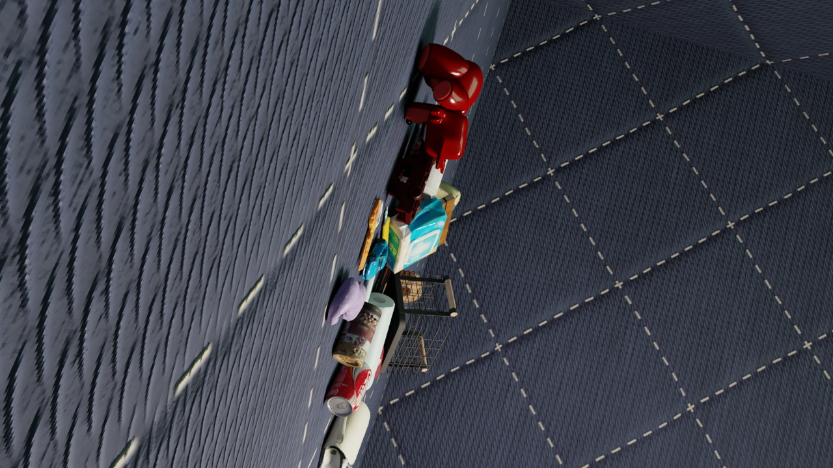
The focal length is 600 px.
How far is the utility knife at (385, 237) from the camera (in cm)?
117.3
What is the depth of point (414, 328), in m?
1.329
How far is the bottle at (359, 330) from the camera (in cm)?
105.1
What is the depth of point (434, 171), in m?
1.147
